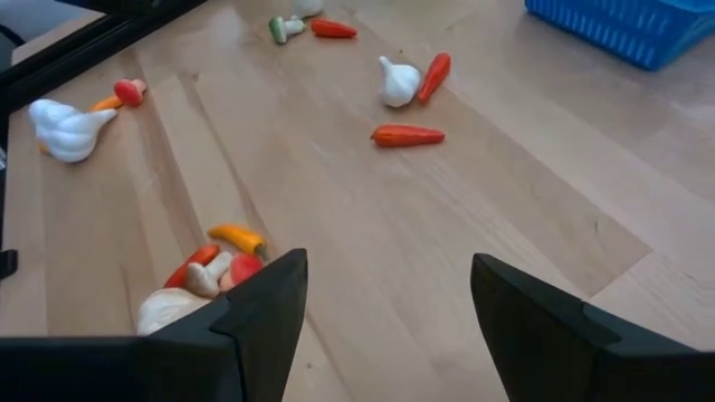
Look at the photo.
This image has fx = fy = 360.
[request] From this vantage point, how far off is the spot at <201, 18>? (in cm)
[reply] 47.9 centimeters
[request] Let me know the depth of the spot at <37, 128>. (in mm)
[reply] 351 millimeters
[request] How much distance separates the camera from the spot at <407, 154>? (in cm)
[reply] 28.0 centimeters
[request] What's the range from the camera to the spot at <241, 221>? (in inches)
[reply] 11.3 inches
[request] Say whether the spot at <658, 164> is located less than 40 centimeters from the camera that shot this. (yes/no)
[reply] yes
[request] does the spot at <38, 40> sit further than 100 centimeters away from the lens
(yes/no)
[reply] no
